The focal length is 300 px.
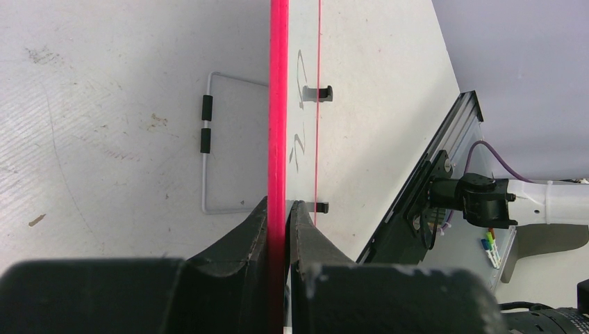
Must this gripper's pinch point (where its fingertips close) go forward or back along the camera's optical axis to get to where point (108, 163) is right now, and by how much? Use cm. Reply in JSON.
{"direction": "forward", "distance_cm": 11.6}

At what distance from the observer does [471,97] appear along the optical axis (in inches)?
28.92

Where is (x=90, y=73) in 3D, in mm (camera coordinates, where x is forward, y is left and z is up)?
(254, 173, 83)

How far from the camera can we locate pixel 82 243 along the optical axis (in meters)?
0.255

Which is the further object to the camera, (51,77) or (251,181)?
(251,181)

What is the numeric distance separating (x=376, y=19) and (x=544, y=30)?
0.356 metres

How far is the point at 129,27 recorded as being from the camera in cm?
27.1

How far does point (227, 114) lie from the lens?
0.335 m

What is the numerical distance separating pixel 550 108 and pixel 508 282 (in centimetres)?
215.9

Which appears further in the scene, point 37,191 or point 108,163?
point 108,163

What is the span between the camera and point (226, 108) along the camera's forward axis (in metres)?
0.334

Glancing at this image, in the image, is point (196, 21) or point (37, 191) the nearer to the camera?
point (37, 191)

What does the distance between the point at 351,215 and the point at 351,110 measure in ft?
0.534

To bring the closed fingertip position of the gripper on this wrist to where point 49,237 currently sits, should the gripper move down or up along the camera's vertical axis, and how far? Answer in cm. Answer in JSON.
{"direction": "down", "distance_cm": 3.7}

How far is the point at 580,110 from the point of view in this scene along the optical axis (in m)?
0.627

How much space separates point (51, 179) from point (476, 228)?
2.938 ft

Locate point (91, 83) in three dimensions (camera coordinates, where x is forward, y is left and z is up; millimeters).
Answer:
(255, 173, 75)

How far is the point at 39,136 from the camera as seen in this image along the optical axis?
9.24 inches

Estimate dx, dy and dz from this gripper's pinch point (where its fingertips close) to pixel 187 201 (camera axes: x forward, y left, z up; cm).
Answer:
(16.2, 10.4, -1.5)

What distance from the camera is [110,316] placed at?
0.030 meters

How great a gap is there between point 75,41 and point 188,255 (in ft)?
0.719

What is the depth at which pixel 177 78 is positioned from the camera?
0.300 m

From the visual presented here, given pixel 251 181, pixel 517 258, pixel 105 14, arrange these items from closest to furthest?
pixel 105 14, pixel 251 181, pixel 517 258

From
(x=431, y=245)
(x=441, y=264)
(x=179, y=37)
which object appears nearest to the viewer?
(x=179, y=37)

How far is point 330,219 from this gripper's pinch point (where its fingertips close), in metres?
0.307

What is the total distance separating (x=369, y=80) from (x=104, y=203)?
0.407 meters

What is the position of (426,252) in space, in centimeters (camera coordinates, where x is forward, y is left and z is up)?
(63.0, -28.2, -17.3)
